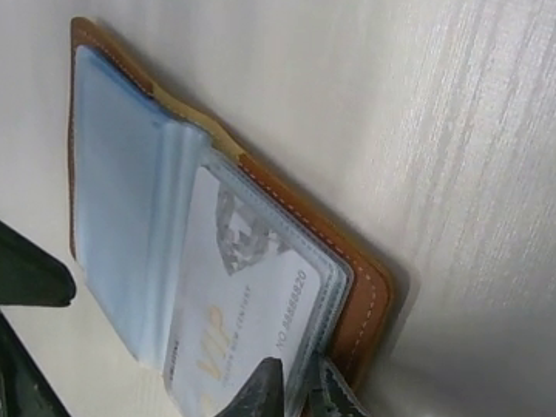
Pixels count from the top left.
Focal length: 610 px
end effector to the white VIP card axial (centimeters) = 1.8
Euclidean distance to the card holder at 368,301 from fingertips (centimeters) = 2.7
